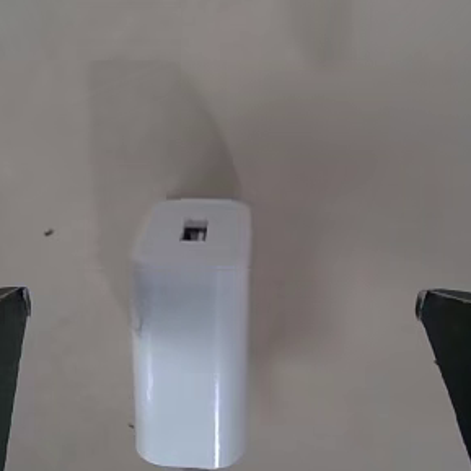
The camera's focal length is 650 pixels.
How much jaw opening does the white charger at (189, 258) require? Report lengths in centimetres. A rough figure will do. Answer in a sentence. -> For the white charger at (189, 258), the width is 2 centimetres.
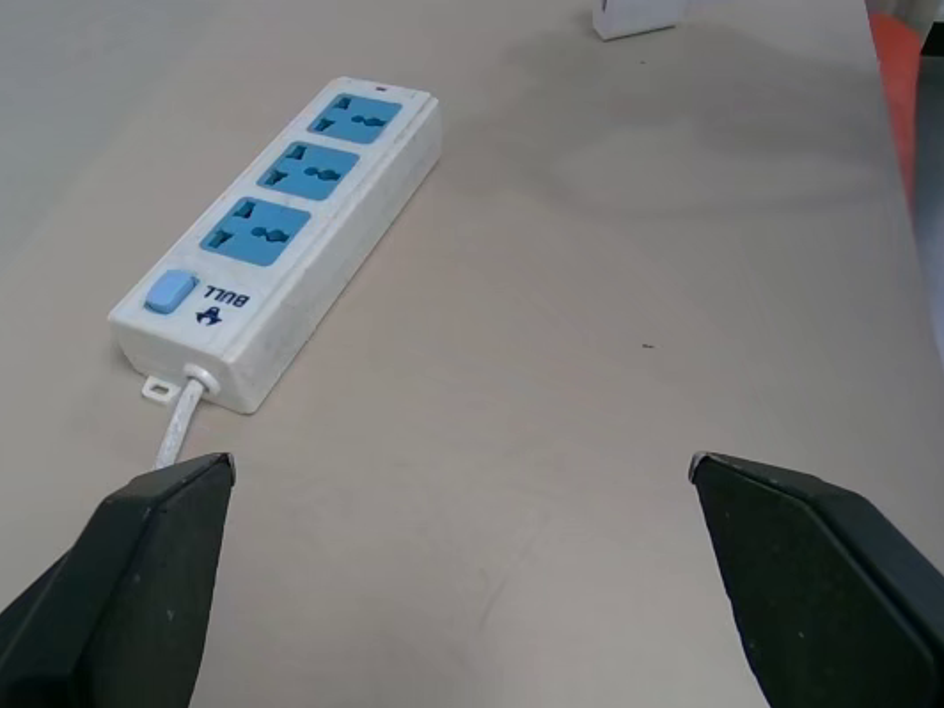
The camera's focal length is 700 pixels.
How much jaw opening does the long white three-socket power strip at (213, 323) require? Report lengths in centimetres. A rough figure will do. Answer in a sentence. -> For the long white three-socket power strip at (213, 323), the width is 6 centimetres.
